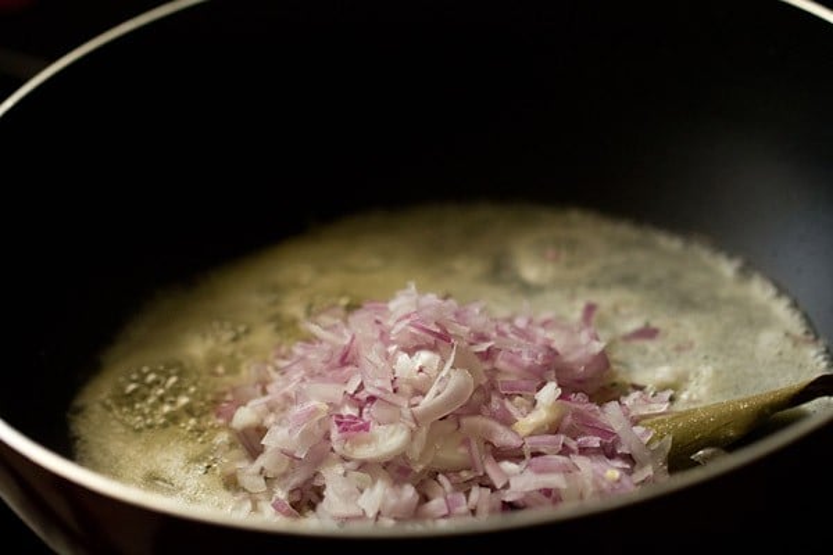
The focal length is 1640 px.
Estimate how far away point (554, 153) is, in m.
0.447
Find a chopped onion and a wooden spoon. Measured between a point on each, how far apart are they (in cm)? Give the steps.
Chopped onion: pixel (436, 416), depth ≈ 33.8 cm
Wooden spoon: pixel (729, 419), depth ≈ 35.2 cm
Gap in the image plane ≈ 6.3 cm
Depth gap = 35.2 - 33.8 = 1.4 cm
Straight-line distance = √(gap in the image plane² + depth gap²) = √(6.3² + 1.4²) = 6.5 cm
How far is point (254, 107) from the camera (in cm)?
44.5
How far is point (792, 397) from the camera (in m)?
0.352
